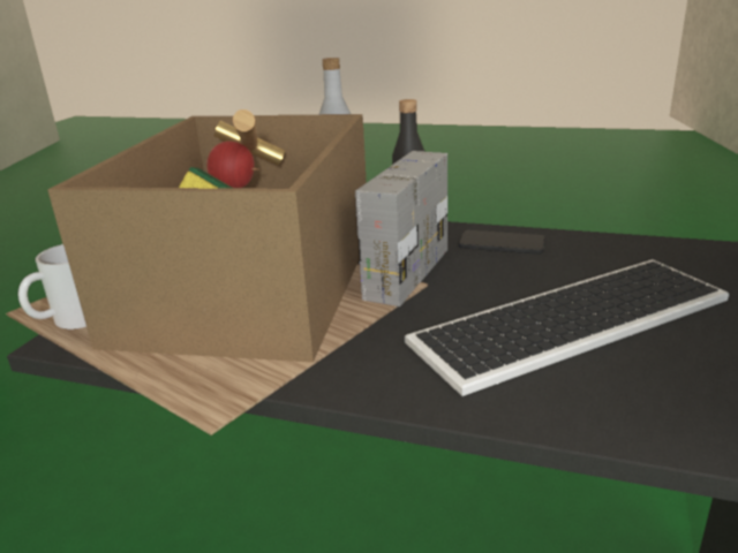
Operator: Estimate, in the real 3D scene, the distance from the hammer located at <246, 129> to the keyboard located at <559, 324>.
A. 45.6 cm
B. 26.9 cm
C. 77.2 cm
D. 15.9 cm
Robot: A
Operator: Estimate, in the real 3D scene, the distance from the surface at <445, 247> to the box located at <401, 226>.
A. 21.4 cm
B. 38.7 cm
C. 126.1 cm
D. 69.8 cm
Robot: A
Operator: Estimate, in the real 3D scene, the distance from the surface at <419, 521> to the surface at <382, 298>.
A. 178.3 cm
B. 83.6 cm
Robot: B
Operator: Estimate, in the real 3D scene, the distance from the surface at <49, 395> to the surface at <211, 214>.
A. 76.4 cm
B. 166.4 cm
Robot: B
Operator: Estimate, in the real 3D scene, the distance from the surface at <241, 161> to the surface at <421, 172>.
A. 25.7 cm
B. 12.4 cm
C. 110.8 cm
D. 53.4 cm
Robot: A
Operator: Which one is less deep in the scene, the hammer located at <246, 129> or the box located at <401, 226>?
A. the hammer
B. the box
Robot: A
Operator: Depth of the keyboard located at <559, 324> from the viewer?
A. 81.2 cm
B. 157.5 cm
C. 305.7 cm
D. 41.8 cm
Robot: A
